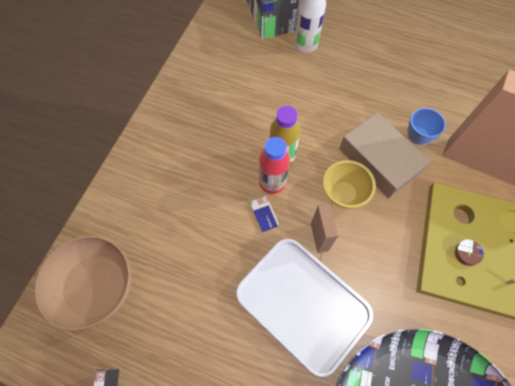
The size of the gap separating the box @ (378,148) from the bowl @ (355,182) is 1cm.
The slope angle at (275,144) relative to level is 0 deg.
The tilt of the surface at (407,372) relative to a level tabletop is 0 deg.
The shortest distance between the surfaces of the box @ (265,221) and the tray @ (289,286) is 3cm.
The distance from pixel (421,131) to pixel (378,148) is 12cm.
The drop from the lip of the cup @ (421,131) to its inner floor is 4cm.
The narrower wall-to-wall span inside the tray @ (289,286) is 12cm.
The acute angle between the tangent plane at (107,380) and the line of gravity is 1 deg.
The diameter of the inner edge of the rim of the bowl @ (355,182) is 7cm.
